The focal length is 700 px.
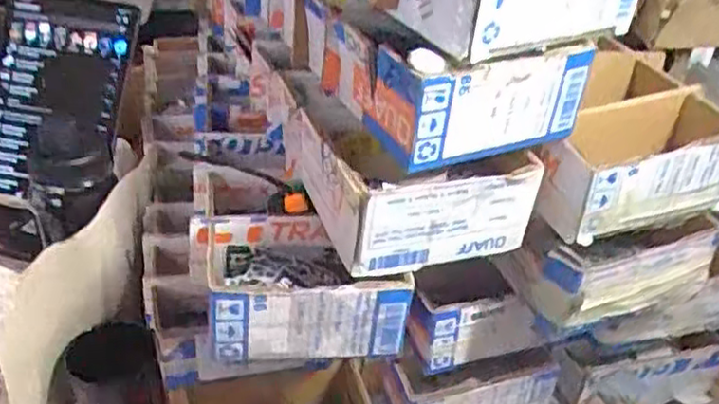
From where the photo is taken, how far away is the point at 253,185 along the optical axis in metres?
0.630

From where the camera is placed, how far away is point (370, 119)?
54.5 cm

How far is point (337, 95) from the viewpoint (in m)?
0.561

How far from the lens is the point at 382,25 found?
1.595 ft

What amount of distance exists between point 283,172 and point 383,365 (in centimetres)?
22.7

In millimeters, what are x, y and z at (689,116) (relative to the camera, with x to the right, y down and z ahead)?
(294, -77, 628)

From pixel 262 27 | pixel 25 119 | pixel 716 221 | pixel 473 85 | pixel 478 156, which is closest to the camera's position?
pixel 473 85

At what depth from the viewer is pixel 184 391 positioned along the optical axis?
63.4 cm

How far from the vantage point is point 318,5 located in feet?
1.813

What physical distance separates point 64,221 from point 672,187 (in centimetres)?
54.3

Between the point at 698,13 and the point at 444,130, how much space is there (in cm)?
34.3

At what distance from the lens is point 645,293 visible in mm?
596

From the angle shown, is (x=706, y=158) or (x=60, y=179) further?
(x=60, y=179)

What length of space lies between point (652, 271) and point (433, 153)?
0.230 meters

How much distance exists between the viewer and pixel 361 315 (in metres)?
0.532

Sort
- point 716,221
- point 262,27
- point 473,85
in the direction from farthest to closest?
1. point 262,27
2. point 716,221
3. point 473,85

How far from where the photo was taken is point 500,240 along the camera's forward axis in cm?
56.4

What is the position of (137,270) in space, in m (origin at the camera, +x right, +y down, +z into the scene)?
(-0.202, 0.062, 0.639)

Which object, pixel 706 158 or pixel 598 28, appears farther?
pixel 706 158

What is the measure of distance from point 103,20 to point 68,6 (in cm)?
7.1

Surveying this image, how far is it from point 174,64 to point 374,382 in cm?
63.3

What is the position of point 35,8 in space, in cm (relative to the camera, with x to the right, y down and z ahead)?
(-38.2, -22.8, 82.8)

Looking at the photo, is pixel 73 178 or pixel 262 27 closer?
pixel 73 178
